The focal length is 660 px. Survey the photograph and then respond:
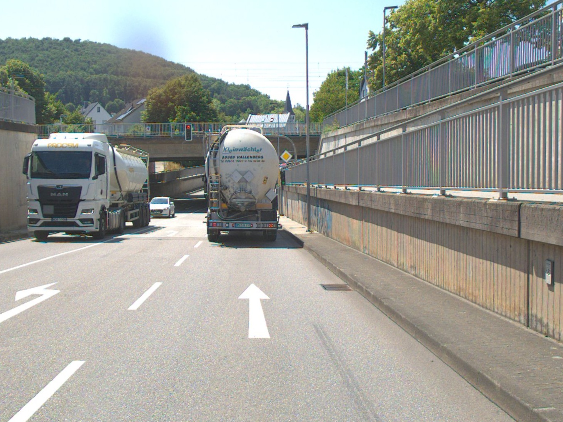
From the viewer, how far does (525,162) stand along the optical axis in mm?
7456

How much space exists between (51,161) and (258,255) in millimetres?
11169

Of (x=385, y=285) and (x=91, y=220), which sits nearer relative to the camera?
(x=385, y=285)

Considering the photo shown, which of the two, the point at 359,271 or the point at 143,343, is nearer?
the point at 143,343

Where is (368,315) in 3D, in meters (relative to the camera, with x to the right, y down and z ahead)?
(1.15, 1.32, 8.82)

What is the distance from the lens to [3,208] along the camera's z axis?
85.8 feet

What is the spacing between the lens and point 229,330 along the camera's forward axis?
7.80 m

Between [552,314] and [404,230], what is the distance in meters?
5.98

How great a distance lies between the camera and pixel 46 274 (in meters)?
13.3

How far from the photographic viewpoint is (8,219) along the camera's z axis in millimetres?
26754

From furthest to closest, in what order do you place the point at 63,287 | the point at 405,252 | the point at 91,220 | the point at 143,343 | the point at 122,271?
the point at 91,220 > the point at 122,271 > the point at 405,252 > the point at 63,287 > the point at 143,343

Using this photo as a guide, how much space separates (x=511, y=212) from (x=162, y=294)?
567 cm

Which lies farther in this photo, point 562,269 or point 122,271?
point 122,271

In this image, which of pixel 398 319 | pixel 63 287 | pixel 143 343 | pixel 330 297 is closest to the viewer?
pixel 143 343

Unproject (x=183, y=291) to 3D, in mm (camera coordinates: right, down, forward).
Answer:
(-1628, 1280, 11044)

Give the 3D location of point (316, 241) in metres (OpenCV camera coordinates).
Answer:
(1.14, 0.96, 21.48)

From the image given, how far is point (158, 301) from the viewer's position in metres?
10.1

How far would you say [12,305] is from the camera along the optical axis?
9.30 meters

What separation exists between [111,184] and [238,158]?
7.23 meters

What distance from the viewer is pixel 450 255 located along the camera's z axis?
996 centimetres

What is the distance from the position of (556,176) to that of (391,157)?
289 inches

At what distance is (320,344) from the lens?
278 inches

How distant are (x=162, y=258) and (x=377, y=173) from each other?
588 centimetres
